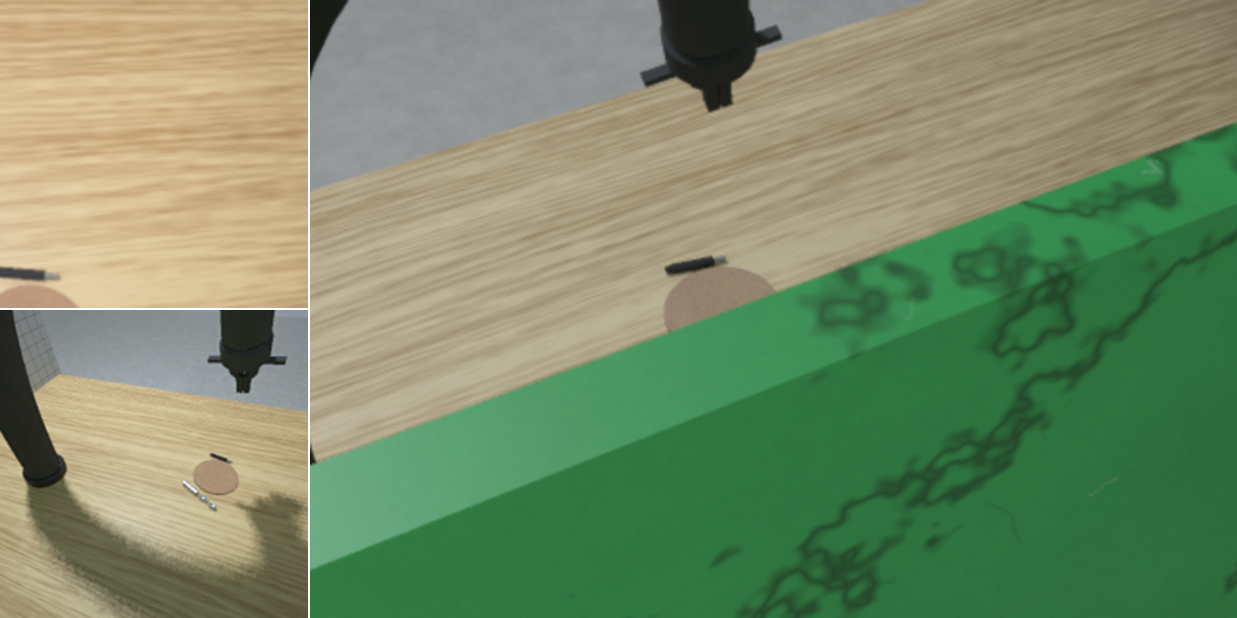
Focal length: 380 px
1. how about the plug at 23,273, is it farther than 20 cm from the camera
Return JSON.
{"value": true}
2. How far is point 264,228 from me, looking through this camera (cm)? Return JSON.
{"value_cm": 35.2}
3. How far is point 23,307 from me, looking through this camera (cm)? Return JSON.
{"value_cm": 25.9}
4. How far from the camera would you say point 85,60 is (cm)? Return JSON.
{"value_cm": 35.7}
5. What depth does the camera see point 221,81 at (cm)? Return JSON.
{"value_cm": 39.3}
